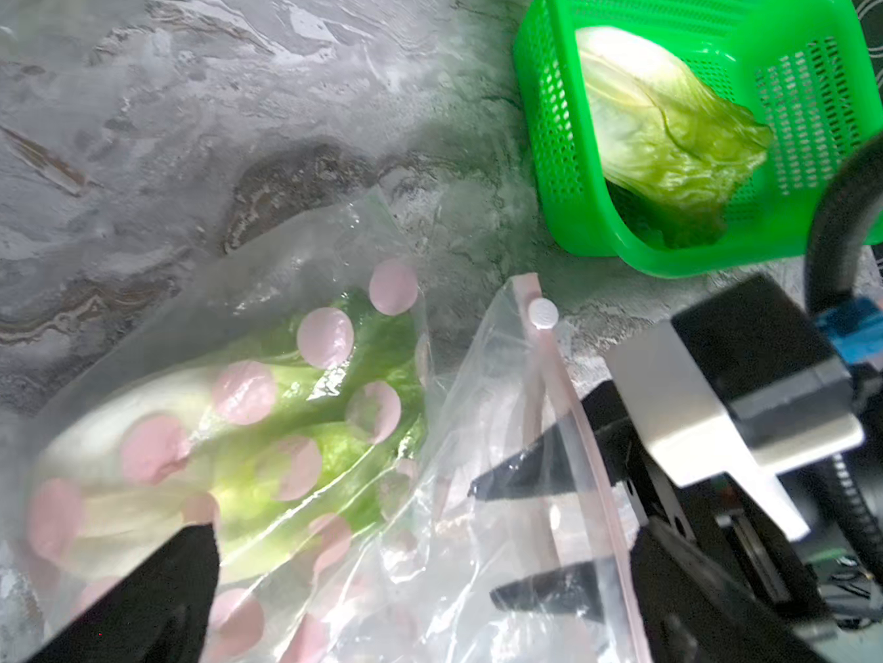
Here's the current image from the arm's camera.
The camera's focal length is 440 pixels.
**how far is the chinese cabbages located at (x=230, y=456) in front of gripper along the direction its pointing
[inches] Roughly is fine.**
4 in or so.

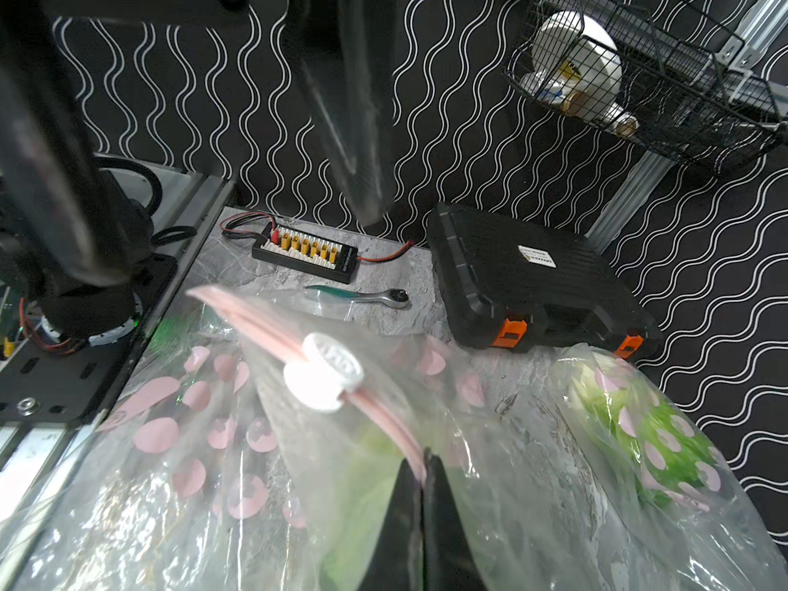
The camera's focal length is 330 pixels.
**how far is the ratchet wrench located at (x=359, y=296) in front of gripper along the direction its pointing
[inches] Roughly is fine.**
14 in or so.

